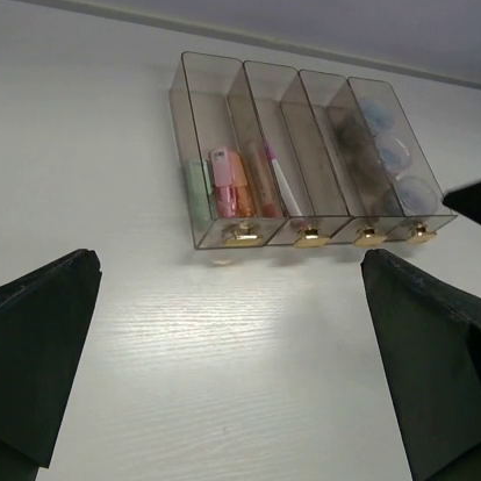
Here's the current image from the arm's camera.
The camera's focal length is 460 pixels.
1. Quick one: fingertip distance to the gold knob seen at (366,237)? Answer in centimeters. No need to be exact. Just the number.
39
